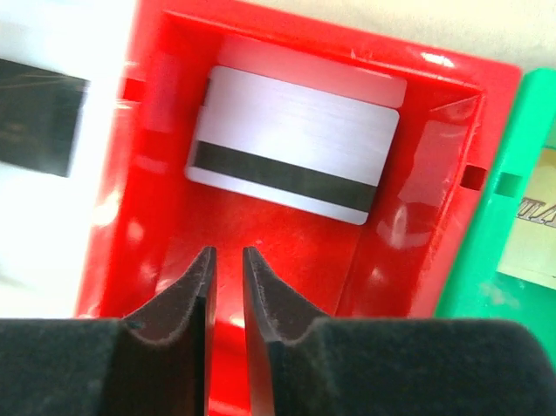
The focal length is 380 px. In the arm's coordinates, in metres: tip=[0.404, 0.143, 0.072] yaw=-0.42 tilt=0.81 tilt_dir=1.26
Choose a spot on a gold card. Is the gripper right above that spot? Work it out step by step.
Gold card: pixel (548, 257)
Going straight down, the gripper lands at: (242, 235)
Gap right in the picture ≈ 0.142 m
Gap up in the picture ≈ -0.007 m
Picture right, in the arm's axes = (cos(yaw), sin(yaw)) = (cos(-0.42), sin(-0.42)) = (0.913, -0.408)
Picture up, in the arm's axes = (-sin(yaw), cos(yaw)) = (0.408, 0.913)
Move = gap right × picture right + gap up × picture up = 0.142 × (0.913, -0.408) + (-0.007) × (0.408, 0.913) = (0.127, -0.064) m
Goal = tip + move = (0.404, 0.143) + (0.127, -0.064) = (0.531, 0.079) m
Length of the move = √(0.127² + (-0.064)²) = 0.142 m
Lined up (within 0.02 m)? 0.142 ≥ 0.02, so no
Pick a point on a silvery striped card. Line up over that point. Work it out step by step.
Silvery striped card: pixel (291, 144)
Going straight down, the gripper lands at: (242, 235)
Gap right in the picture ≈ 0.026 m
Gap up in the picture ≈ 0.045 m
Picture right, in the arm's axes = (cos(yaw), sin(yaw)) = (cos(-0.42), sin(-0.42)) = (0.913, -0.408)
Picture up, in the arm's axes = (-sin(yaw), cos(yaw)) = (0.408, 0.913)
Move = gap right × picture right + gap up × picture up = 0.026 × (0.913, -0.408) + 0.045 × (0.408, 0.913) = (0.042, 0.030) m
Goal = tip + move = (0.404, 0.143) + (0.042, 0.030) = (0.446, 0.173) m
Length of the move = √(0.042² + 0.030²) = 0.052 m
Lined up before moving (within 0.02 m)? 0.052 ≥ 0.02, so no
